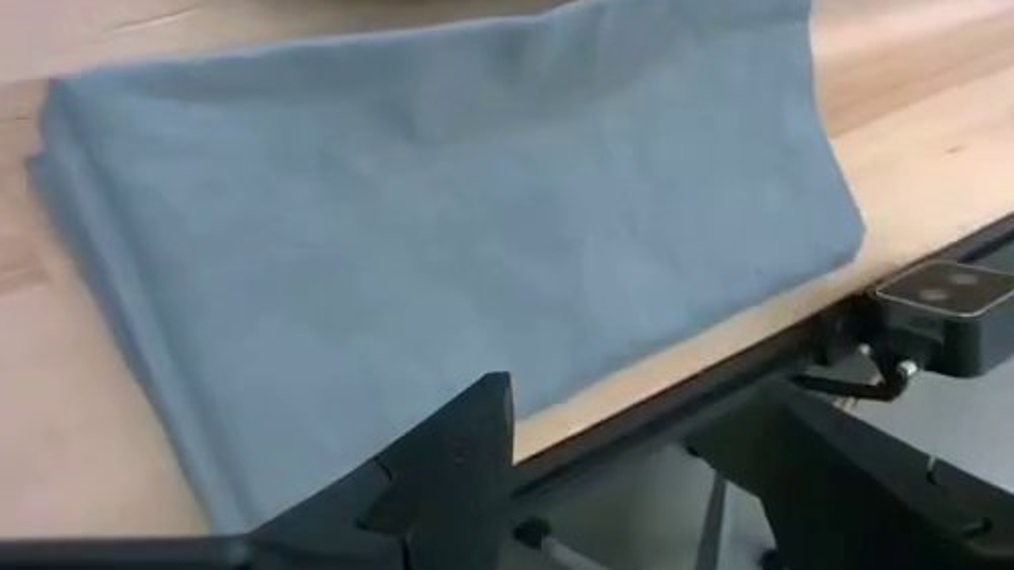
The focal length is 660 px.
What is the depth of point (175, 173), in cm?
17.1
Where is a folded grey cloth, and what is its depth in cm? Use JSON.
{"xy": [447, 222], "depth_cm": 20.8}
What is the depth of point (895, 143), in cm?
30.7
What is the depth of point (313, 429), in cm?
20.0
